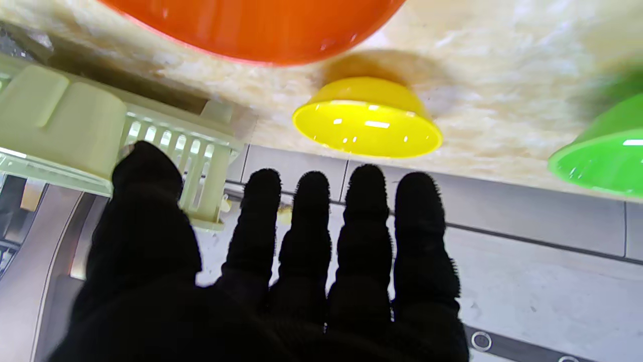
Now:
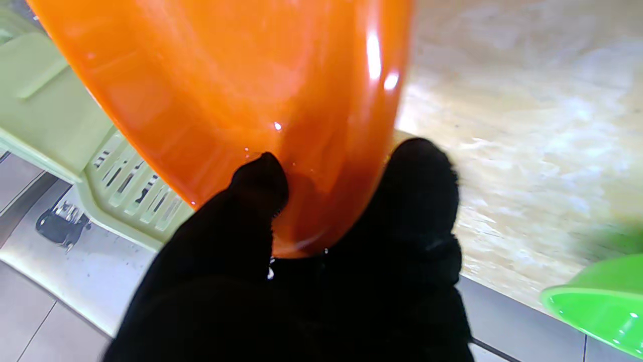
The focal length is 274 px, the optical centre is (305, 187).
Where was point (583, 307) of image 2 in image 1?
[593, 167]
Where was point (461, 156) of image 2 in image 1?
[439, 55]
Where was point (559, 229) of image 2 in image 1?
[556, 99]
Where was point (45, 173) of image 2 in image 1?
[83, 194]
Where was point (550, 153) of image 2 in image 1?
[518, 23]
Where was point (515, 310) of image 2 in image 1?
[545, 198]
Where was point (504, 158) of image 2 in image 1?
[479, 43]
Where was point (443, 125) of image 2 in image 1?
[412, 29]
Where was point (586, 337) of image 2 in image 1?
[624, 204]
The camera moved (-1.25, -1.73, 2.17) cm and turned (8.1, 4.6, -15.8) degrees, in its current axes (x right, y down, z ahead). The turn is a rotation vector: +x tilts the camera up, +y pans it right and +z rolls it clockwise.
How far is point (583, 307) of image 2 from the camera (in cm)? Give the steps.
Match in image 1: (593, 167)
Lens distortion: too large to triangulate
Depth by eye ≈ 21.9 cm
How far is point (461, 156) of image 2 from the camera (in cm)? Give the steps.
Match in image 1: (439, 55)
Lens distortion: small
With the camera's turn undone = (439, 55) rotated by (-8.1, -4.6, 15.8) degrees = (431, 138)
Parallax in x = 431 − 461 = -30 px
Pixels from centre = 431 − 305 = 126 px
Depth = (focal length × move right − pixels from centre × move ahead) ÷ parallax = (274 × (-1.25) − 126 × 2.17) ÷ (-30) = (-342.5 − 273.42) ÷ (-30) = -615.92 ÷ (-30) = 20.5 cm
